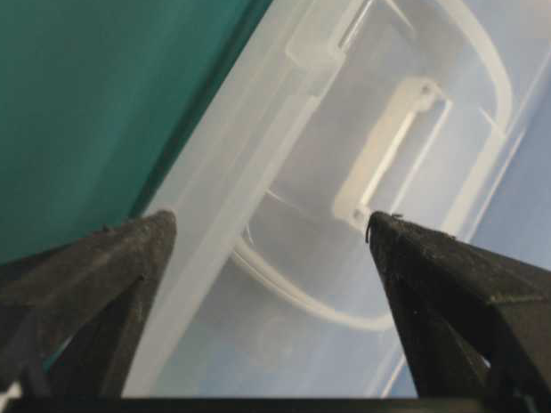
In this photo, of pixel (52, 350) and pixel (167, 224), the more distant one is pixel (167, 224).
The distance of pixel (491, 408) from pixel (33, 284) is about 8.2 cm.
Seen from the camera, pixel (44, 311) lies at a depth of 9.2 cm.
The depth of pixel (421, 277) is 12.6 cm.
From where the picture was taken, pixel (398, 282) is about 14.5 cm away.
